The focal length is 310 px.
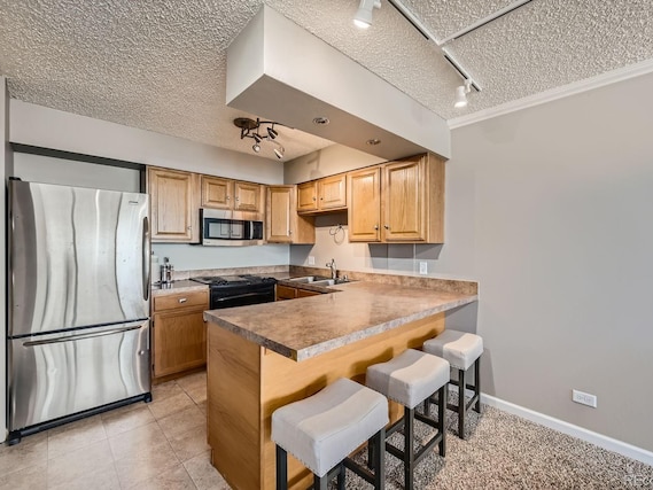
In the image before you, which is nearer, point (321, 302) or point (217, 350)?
point (217, 350)

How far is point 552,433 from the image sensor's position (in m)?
2.22

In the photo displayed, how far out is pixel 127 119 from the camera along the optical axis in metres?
3.00

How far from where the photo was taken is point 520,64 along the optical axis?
1987 mm

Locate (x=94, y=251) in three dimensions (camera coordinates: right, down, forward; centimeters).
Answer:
(-184, 6, 245)

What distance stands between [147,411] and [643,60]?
173 inches

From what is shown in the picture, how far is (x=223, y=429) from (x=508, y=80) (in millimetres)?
2993

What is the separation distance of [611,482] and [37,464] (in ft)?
11.5

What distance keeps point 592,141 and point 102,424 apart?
4.21 meters

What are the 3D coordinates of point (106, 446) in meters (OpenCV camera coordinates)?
(-1.52, 1.39, 2.13)

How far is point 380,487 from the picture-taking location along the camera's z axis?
4.54 ft

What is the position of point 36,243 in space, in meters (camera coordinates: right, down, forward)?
(-2.10, -0.01, 2.24)

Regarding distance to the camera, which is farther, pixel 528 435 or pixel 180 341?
pixel 180 341

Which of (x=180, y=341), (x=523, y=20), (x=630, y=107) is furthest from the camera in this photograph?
(x=180, y=341)

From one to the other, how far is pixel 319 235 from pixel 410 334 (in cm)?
220

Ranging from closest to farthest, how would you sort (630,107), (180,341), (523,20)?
(523,20) < (630,107) < (180,341)

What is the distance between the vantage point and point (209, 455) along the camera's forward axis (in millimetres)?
2044

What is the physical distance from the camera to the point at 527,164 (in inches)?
95.3

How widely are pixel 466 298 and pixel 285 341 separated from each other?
5.92 ft

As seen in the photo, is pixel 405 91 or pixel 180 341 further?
pixel 180 341

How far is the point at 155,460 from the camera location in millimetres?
1987

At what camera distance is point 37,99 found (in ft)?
8.49

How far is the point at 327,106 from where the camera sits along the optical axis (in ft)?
5.98
